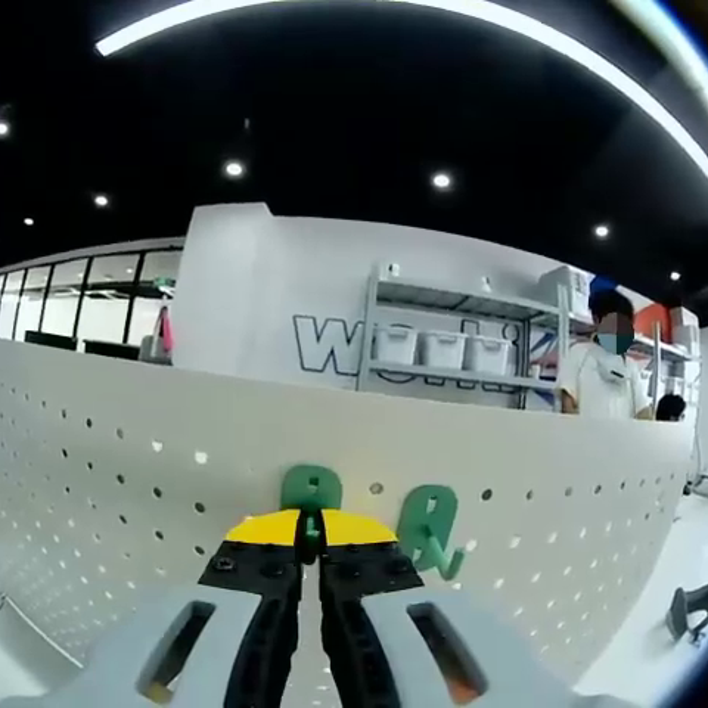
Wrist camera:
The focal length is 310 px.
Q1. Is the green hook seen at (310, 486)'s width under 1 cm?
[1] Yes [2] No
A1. 2

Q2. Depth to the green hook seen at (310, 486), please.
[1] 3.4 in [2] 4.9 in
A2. 2

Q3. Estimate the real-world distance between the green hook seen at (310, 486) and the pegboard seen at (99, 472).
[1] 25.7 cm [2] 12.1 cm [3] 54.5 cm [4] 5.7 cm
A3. 2

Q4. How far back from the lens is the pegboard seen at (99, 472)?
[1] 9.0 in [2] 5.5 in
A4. 2

